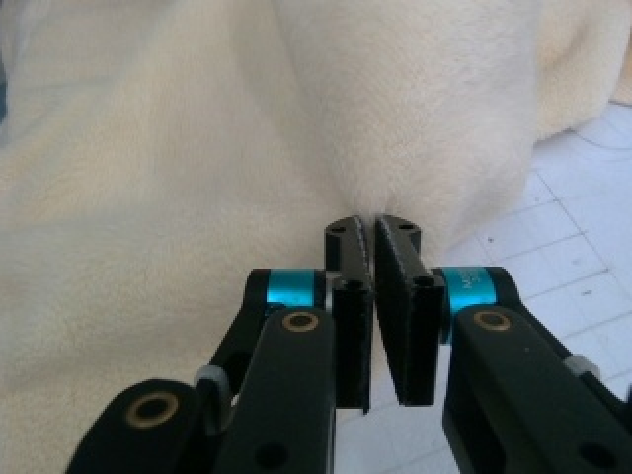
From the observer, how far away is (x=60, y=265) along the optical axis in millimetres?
154

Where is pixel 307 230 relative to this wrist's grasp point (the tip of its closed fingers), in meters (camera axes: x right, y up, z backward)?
(-0.014, 0.009, -0.037)

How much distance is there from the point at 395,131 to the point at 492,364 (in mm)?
92

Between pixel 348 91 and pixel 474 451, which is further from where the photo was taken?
pixel 348 91

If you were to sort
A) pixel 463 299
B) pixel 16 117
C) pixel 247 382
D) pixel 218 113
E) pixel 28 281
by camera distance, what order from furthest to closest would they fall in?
pixel 16 117, pixel 218 113, pixel 28 281, pixel 463 299, pixel 247 382

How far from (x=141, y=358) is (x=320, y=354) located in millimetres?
106

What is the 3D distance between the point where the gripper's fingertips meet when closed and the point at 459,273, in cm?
3.2

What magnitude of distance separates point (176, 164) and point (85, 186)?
0.125 feet

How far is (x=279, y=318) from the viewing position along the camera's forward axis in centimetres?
7.2

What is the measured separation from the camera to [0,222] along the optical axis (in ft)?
0.572

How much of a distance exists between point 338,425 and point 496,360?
0.338 ft

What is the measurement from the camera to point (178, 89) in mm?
186

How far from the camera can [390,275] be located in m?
0.094

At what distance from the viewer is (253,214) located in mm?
153

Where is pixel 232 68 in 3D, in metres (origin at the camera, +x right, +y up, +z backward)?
(-0.035, 0.072, -0.182)

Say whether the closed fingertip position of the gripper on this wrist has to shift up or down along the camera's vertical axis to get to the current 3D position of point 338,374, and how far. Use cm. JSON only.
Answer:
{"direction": "down", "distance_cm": 2.0}

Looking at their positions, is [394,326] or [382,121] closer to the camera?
[394,326]

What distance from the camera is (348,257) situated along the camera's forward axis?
0.300 ft

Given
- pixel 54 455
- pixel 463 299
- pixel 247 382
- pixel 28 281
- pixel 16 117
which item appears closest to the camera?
pixel 247 382

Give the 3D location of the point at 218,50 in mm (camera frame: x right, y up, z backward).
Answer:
(-42, 81, -186)

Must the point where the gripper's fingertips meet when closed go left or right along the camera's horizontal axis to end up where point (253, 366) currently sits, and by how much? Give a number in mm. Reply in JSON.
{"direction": "left", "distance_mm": 20}

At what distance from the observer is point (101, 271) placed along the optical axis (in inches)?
5.73

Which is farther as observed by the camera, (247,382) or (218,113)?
(218,113)

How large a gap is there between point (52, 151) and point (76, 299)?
7.9cm

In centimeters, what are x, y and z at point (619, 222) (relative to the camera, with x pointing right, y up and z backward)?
(14.3, 0.7, -19.9)

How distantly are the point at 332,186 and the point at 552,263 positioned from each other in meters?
0.109

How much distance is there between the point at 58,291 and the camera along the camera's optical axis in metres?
0.145
